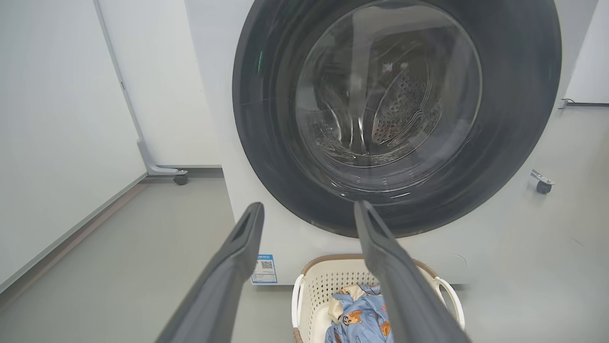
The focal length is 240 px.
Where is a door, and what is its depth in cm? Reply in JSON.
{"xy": [266, 143], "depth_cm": 40.4}
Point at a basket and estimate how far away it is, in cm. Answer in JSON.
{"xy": [323, 281], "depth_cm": 53.7}
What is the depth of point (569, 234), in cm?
73.7
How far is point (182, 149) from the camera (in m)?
1.053
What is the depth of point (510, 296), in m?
0.562
